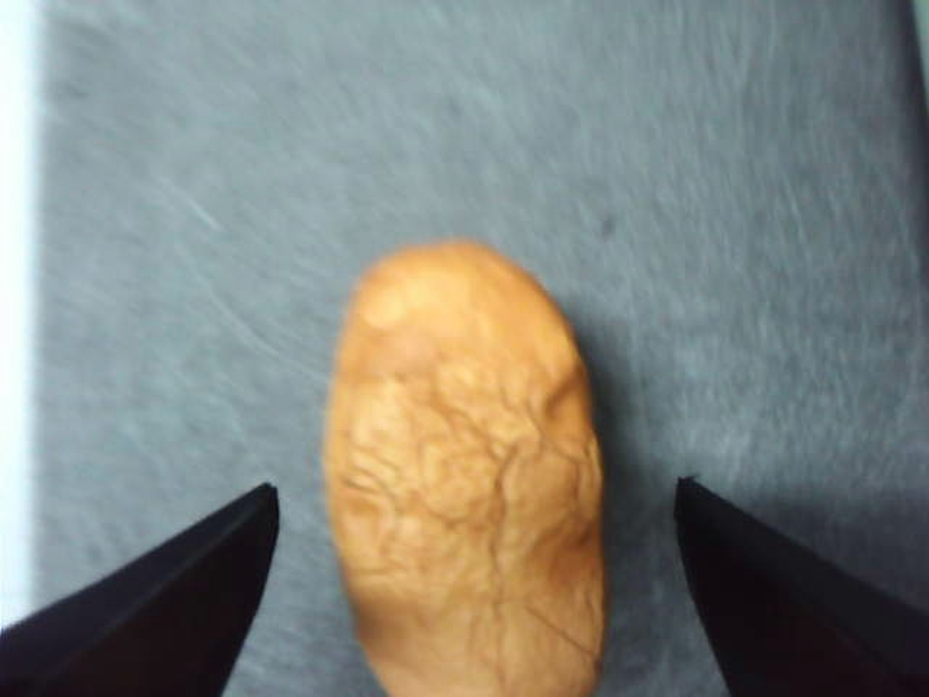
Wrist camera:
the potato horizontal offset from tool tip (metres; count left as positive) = 0.003
